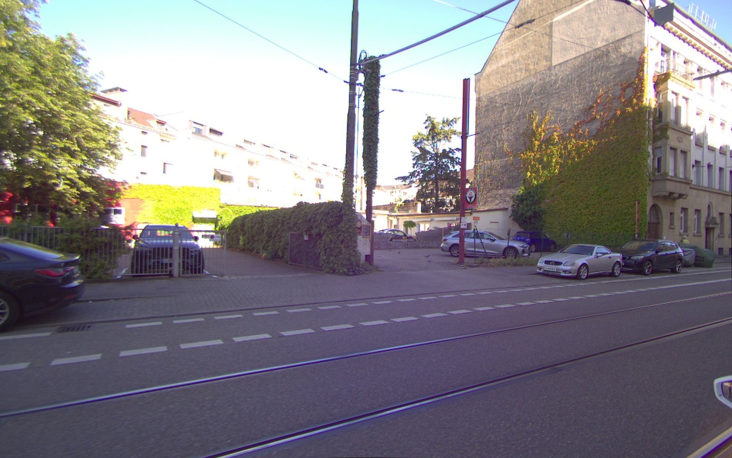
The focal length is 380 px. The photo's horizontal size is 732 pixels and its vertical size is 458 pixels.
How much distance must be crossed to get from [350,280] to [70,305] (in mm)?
6508

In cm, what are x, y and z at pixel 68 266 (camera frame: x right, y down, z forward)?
(-518, 57, 646)

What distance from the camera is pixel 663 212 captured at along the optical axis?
26398 mm

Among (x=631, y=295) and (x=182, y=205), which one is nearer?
(x=631, y=295)

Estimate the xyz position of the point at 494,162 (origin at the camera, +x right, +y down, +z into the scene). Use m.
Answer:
(11.67, -6.18, 34.80)

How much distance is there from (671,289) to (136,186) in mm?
35313

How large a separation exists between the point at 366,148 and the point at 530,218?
21.4m

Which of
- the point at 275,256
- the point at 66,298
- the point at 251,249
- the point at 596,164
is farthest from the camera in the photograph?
the point at 596,164

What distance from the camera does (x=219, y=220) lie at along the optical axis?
102ft

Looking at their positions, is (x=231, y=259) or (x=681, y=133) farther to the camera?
(x=681, y=133)

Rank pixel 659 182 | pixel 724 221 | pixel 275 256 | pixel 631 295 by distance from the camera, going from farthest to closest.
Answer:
1. pixel 724 221
2. pixel 659 182
3. pixel 275 256
4. pixel 631 295

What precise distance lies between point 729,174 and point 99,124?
50.9 meters

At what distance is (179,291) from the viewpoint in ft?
29.4

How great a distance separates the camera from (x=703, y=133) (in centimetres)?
2976

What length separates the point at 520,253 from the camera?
734 inches

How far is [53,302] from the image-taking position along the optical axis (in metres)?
6.18

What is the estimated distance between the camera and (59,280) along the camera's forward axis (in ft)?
20.8

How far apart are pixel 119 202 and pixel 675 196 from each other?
4289 centimetres

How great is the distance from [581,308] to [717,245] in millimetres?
34551

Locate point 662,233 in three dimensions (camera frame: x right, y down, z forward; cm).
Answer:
(2065, 12, 2638)

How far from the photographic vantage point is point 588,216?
27.2 meters

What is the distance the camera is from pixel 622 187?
2540 cm

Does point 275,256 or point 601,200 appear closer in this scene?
point 275,256
